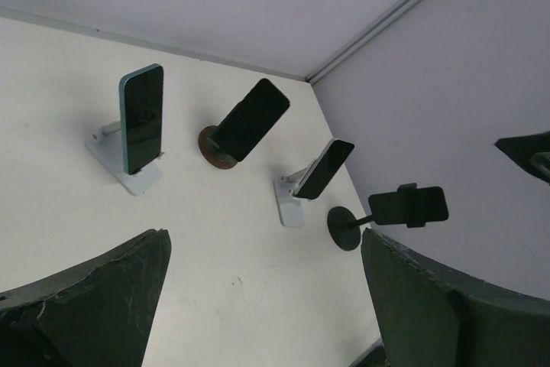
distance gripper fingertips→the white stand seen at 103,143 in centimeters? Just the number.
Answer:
42.7
